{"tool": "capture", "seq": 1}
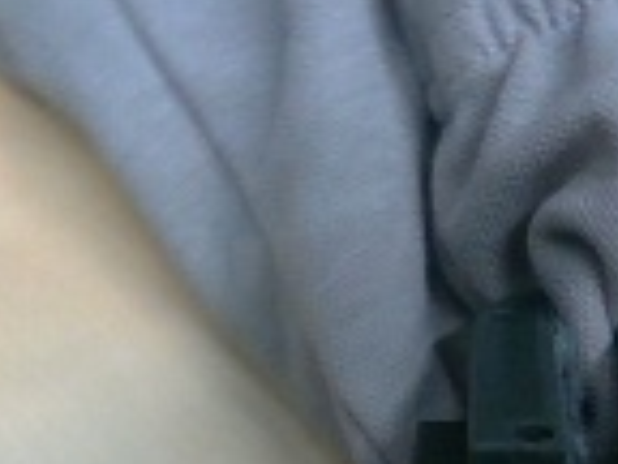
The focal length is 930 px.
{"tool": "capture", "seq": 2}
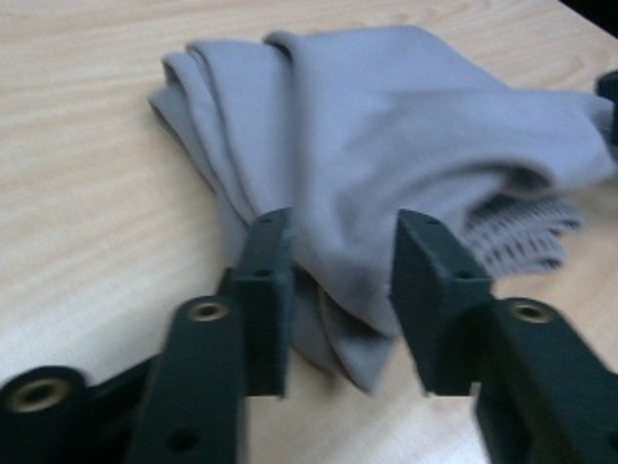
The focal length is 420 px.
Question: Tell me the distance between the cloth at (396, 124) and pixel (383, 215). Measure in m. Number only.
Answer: 0.051

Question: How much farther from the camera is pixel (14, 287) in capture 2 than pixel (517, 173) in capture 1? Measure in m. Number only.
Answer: 0.044

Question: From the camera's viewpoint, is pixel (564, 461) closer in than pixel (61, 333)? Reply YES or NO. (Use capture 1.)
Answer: YES

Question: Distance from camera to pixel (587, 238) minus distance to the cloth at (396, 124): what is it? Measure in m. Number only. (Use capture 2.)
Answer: 0.069

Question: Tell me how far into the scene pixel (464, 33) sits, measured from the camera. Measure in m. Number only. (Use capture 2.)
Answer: 0.339

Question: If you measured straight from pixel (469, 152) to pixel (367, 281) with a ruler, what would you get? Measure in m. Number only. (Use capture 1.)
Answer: 0.019

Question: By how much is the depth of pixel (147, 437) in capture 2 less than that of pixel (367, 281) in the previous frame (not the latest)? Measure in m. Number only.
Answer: 0.049

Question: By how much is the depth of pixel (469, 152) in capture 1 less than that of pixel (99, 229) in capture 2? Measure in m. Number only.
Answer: 0.061

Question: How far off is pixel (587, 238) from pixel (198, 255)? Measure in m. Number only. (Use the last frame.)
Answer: 0.204

